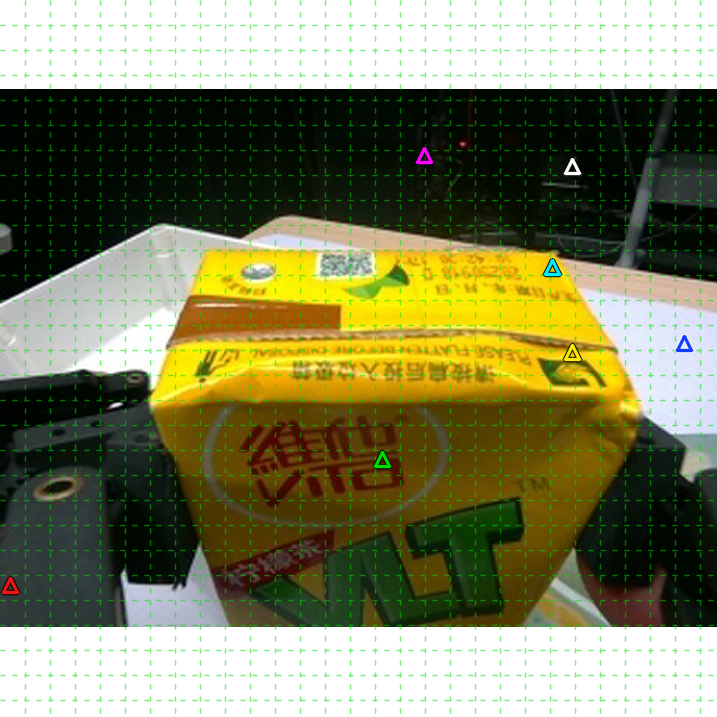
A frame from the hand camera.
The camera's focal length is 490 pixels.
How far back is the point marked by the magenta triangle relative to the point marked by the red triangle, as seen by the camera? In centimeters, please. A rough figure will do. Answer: 170 cm.
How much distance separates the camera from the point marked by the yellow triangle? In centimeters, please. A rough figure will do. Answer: 7 cm.
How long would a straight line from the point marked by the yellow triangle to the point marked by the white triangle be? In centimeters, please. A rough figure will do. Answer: 219 cm.
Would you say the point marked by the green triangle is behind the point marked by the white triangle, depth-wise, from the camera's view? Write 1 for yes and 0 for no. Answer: 0
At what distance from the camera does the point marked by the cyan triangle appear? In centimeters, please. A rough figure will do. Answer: 9 cm.
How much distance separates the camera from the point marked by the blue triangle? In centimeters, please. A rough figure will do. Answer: 38 cm.
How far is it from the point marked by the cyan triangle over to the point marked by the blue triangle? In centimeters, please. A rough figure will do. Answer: 36 cm.
